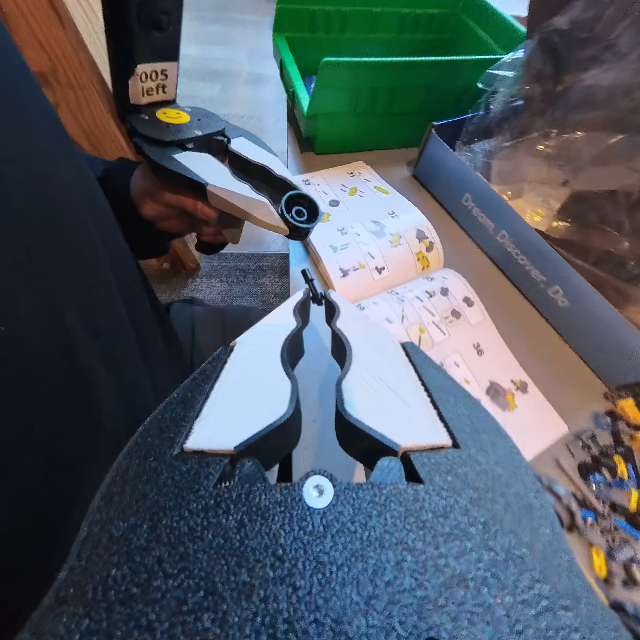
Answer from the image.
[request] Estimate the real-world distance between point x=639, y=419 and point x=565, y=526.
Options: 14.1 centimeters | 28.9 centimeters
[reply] 14.1 centimeters
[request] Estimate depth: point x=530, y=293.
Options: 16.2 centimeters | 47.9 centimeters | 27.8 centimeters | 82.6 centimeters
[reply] 27.8 centimeters
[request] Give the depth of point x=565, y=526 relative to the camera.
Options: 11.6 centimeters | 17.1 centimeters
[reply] 17.1 centimeters
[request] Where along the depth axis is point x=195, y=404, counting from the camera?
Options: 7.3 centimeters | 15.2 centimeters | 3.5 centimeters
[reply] 7.3 centimeters
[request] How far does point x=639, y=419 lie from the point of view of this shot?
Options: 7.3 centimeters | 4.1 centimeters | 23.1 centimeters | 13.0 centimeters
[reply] 23.1 centimeters
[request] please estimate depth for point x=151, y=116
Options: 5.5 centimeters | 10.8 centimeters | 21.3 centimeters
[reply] 21.3 centimeters
